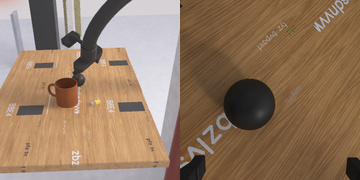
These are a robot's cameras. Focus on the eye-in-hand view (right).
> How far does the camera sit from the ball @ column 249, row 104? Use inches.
6.6 in
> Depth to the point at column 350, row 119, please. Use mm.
280 mm
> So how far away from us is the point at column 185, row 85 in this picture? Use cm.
20.3 cm
